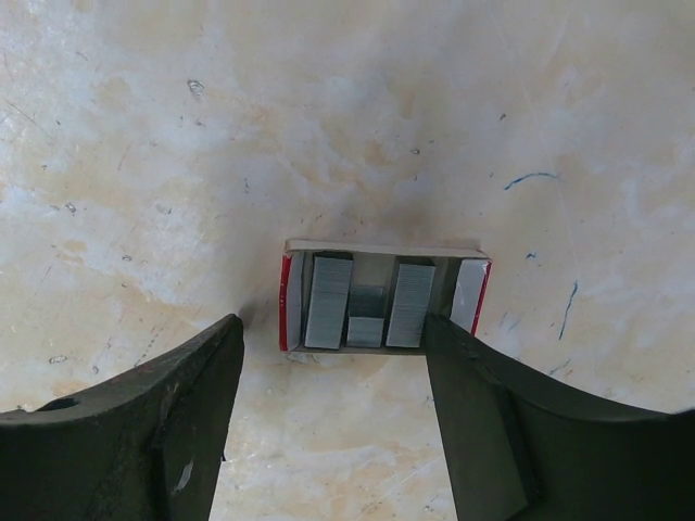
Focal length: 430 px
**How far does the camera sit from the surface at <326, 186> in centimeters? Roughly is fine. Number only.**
14

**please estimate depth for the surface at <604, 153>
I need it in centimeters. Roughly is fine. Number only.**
14

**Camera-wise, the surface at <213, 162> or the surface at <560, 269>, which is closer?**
surface at <213, 162>

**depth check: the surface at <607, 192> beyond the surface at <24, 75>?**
Yes.

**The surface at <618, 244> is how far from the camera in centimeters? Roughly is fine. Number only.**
15

